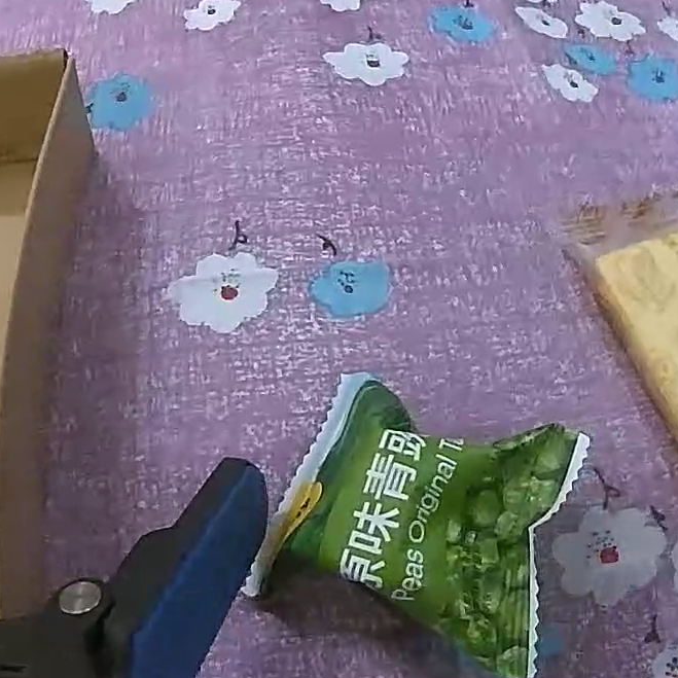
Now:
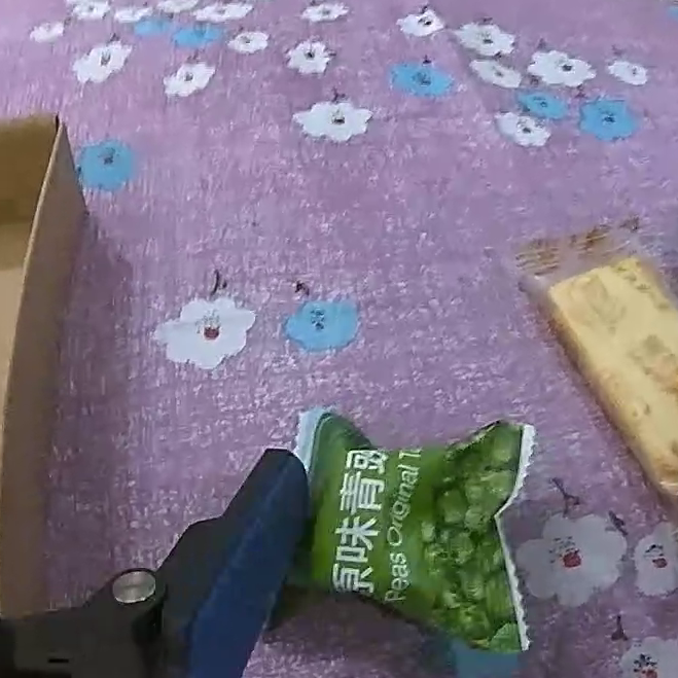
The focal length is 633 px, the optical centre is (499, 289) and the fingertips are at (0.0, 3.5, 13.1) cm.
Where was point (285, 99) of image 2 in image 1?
[316, 37]
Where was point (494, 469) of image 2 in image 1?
[538, 476]
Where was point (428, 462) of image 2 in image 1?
[469, 457]
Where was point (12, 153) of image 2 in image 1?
[17, 91]
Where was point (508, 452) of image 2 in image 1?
[556, 459]
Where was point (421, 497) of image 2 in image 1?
[453, 494]
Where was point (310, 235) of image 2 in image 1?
[340, 187]
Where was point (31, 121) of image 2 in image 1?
[38, 57]
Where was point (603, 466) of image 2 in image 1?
[646, 456]
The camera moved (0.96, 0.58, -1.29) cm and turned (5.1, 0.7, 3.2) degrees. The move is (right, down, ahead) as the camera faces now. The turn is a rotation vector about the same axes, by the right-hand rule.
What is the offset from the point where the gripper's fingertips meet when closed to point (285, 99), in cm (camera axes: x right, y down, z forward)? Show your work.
Match in image 1: (316, 37)
Lens distortion: large, but it has little effect on this depth
Without the rotation = (316, 37) rotated by (-5.1, -0.7, -3.2) degrees = (301, 110)
Shift in x = 301 - 285 = 16 px
Pixels from centre = 301 - 499 = -198 px
Depth = (focal length × move right - pixels from centre × move ahead) / shift = (633 × 0.96 - (-198) × (-1.29)) / 16 = (607.68 - 255.42) / 16 = 352.26 / 16 = 22.0 cm
Right of the camera ≈ -8.0 cm
Down from the camera ≈ -7.2 cm
From the fingertips = (right, down, depth) - fingertips = (-8.0, -7.2, 22.0) - (0.0, 3.5, 13.1) = (-8.0, -10.7, 8.9) cm
Between the fingers? no
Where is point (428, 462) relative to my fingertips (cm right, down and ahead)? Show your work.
Match in image 1: (469, 457)
Lens distortion: small
Without the rotation = (469, 457) rotated by (-5.1, -0.7, -3.2) degrees = (472, 521)
Shift in y = 521 - 462 = 59 px
Pixels from centre = 521 - 289 = 232 px
Depth = (focal length × move down - pixels from centre × move ahead) / shift = (633 × 0.58 - 232 × (-1.29)) / 59 = (367.14 - (-299.28)) / 59 = 666.42 / 59 = 11.3 cm
Right of the camera = (x - centre x) × depth / focal length = (428 - 499) × 11.3 / 633 = -1.3 cm
Down from the camera = (y - centre y) × depth / focal length = (462 - 289) × 11.3 / 633 = 3.1 cm
From the fingertips = (right, down, depth) - fingertips = (-1.3, 3.1, 11.3) - (0.0, 3.5, 13.1) = (-1.3, -0.4, -1.8) cm
Between the fingers? yes
